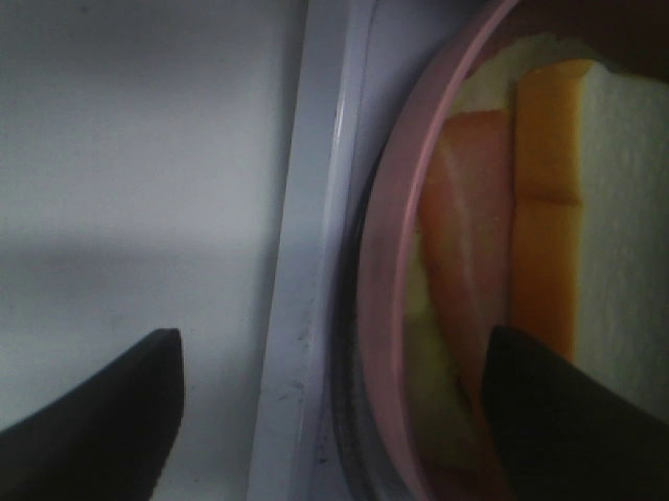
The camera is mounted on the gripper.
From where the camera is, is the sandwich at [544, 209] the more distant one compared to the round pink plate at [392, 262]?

yes

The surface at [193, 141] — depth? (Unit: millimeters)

Around 192 mm.

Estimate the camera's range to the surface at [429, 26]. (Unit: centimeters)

Roughly 18.3 cm.

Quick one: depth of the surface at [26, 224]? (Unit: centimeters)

The surface at [26, 224] sits about 16.5 cm away.

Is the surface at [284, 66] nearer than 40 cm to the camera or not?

yes

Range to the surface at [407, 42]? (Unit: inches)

7.0 in.

